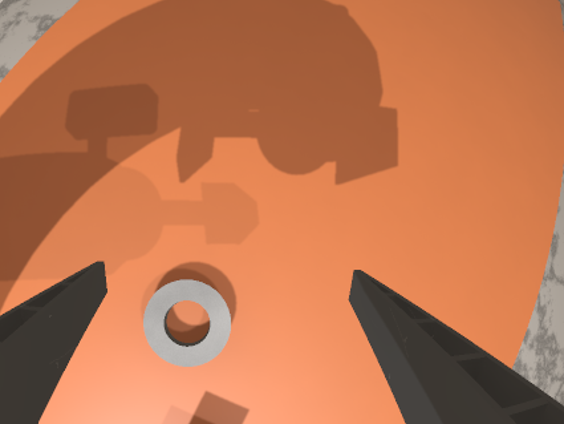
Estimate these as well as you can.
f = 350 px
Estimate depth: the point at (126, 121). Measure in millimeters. 268 millimeters
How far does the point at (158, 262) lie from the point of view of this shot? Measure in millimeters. 248 millimeters
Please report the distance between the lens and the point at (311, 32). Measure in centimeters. 33.0 centimeters
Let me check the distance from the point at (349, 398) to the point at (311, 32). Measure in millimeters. 338 millimeters
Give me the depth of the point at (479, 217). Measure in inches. 12.7 inches
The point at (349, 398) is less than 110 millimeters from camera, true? no
